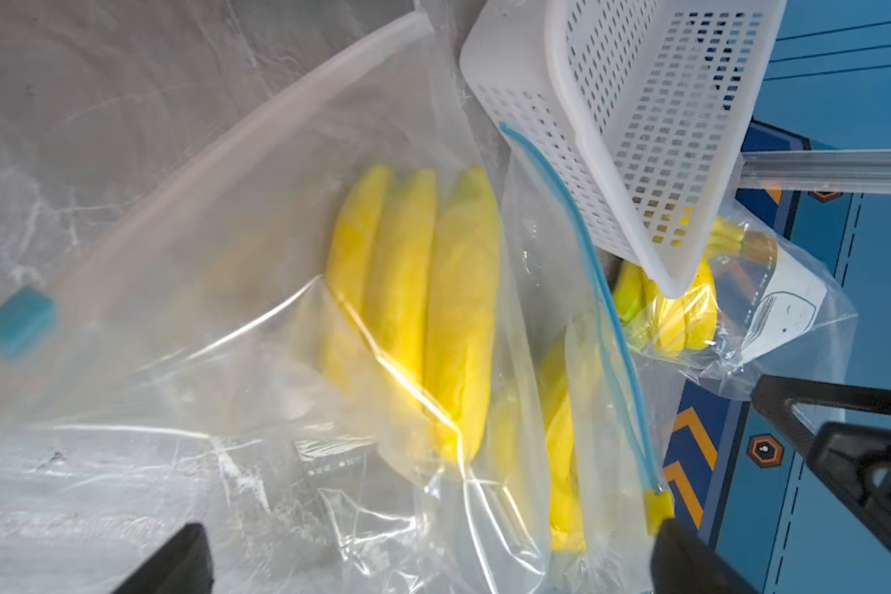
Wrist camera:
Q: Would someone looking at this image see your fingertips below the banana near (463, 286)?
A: Yes.
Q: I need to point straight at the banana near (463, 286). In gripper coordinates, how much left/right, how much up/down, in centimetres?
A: To center the banana near (463, 286) on the tool axis, the gripper moves 1.3 cm right and 3.0 cm down.
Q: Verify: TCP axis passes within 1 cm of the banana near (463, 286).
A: No.
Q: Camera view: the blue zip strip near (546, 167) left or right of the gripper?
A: Right, judging by the image.
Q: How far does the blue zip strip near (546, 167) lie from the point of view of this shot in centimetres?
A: The blue zip strip near (546, 167) sits about 33.6 cm away.
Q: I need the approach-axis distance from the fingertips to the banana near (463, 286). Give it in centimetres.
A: 15.4 cm along the approach axis.
